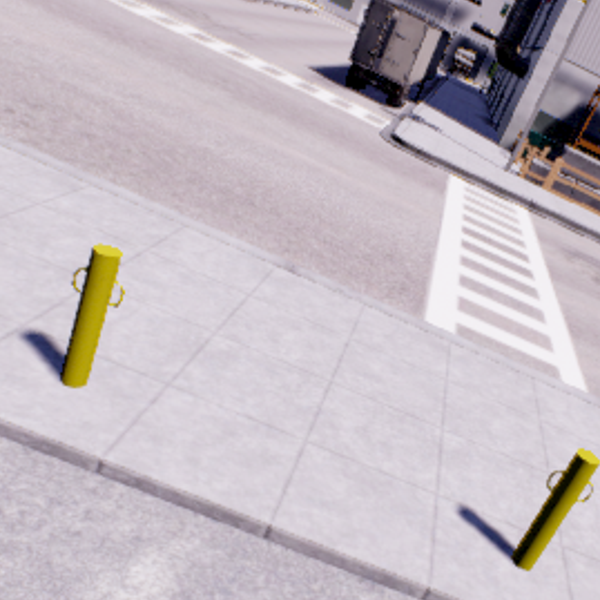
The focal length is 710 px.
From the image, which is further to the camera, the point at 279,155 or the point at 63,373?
the point at 279,155

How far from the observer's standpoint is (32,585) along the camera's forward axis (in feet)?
14.6

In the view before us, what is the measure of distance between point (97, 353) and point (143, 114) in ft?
32.6

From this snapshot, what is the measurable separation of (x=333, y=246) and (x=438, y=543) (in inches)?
294

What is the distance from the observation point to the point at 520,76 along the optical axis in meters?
39.2

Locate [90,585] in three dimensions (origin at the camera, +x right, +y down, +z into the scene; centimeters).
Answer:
(-125, 178, 456)

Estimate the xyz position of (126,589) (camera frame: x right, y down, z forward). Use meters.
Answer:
(-1.05, 1.83, 4.60)

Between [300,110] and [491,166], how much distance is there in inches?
345

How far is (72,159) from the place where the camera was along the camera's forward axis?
38.4ft

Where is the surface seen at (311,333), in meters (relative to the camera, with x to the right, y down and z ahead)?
(0.19, 0.42, 8.51)

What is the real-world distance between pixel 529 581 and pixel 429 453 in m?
1.68

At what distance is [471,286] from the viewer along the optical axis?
1348 centimetres

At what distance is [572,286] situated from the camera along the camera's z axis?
16549mm

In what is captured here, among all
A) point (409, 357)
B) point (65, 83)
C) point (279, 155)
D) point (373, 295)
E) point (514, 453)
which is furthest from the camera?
point (279, 155)

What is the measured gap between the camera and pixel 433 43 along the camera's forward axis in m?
36.3

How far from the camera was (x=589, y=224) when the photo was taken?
24.7 m

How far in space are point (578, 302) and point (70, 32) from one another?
14376mm

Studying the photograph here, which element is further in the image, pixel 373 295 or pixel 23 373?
pixel 373 295

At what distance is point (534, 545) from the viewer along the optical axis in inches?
222

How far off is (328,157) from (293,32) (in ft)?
104

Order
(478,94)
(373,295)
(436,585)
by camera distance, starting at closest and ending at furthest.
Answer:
(436,585)
(373,295)
(478,94)

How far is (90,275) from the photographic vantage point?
5721 mm
